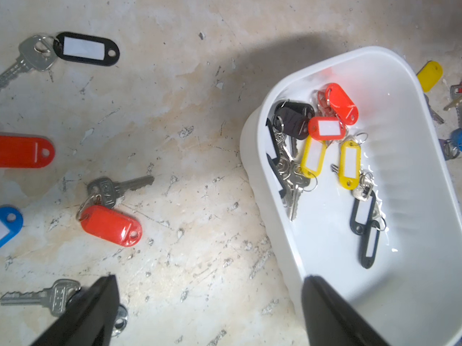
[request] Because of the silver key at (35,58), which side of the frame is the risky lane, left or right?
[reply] Left.
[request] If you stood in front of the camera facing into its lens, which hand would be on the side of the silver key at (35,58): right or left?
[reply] Right.
